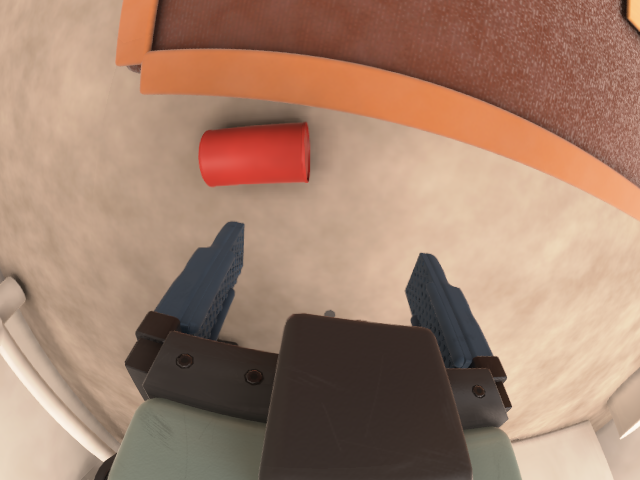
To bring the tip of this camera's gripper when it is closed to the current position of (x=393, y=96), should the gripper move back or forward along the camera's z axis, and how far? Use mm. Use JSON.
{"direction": "forward", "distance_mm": 87}

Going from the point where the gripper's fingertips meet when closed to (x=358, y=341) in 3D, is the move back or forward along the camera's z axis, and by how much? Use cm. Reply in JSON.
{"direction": "back", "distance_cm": 10.7}

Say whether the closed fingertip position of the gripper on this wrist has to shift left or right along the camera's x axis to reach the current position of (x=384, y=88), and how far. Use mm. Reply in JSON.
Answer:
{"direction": "right", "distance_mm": 55}

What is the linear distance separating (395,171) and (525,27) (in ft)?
0.829

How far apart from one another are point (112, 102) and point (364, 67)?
1.192ft

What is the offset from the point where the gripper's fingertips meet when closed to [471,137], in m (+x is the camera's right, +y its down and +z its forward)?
(0.149, -0.115, 0.099)

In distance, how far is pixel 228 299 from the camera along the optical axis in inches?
5.09

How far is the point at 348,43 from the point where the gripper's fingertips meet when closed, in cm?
21.8

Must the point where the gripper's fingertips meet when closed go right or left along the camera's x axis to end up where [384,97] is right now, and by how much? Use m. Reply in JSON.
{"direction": "right", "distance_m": 0.055}

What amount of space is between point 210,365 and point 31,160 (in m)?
0.655

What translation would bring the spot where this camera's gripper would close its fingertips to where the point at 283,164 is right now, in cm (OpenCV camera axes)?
(-4.4, -9.0, 14.0)

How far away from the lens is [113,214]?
41.5 cm

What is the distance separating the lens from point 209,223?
16.36 inches

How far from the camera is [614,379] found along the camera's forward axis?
704 mm

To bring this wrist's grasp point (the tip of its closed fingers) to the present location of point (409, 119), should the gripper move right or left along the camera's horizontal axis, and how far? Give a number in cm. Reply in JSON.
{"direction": "right", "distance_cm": 8.1}

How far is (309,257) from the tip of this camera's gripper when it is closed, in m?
0.280

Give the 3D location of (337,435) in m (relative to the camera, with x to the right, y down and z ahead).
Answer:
(0.002, 0.027, 0.034)

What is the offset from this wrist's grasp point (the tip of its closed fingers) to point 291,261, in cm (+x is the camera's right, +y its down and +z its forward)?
(-4.9, 2.2, 28.4)

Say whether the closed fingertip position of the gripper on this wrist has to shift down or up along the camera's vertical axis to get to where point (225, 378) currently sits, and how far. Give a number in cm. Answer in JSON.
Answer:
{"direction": "down", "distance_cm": 2.2}

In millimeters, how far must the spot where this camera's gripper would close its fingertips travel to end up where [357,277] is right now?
302
